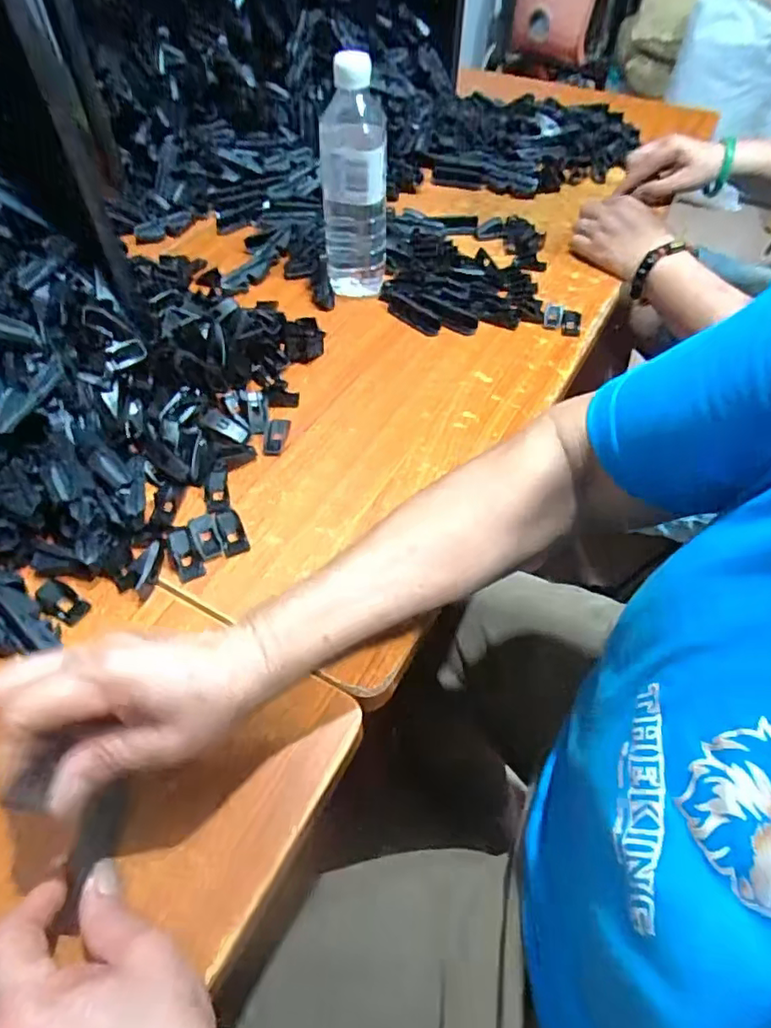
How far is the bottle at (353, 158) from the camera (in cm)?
57.6
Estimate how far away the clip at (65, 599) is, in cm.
39.8
